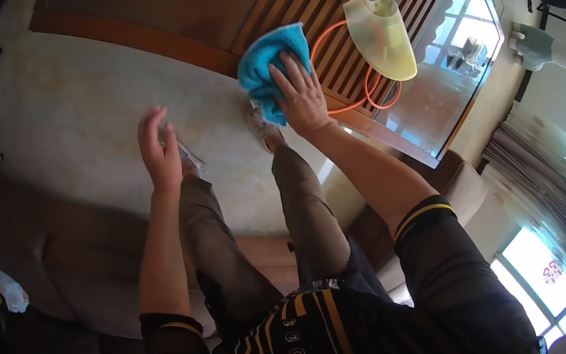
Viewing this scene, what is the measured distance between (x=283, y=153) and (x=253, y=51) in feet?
1.627

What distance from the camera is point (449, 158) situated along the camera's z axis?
97.3 cm

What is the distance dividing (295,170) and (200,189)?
1.081ft

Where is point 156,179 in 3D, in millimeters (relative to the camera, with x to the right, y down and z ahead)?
(-210, 6, 340)

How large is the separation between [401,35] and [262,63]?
0.308 metres

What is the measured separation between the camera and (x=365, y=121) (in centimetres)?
52.3

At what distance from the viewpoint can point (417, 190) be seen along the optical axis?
259 millimetres

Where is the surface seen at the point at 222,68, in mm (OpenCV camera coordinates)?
(-106, -179, 348)

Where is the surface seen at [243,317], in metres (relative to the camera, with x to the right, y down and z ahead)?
(-0.096, 0.305, 0.433)

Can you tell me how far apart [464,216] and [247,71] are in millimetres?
1596

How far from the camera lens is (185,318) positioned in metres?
0.286

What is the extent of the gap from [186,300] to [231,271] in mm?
178

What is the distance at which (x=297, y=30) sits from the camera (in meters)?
0.338

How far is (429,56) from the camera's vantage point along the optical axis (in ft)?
8.669

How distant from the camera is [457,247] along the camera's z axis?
0.590 ft

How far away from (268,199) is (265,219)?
159mm

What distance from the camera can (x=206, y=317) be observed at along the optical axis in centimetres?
43.8

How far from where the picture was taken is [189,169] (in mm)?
801
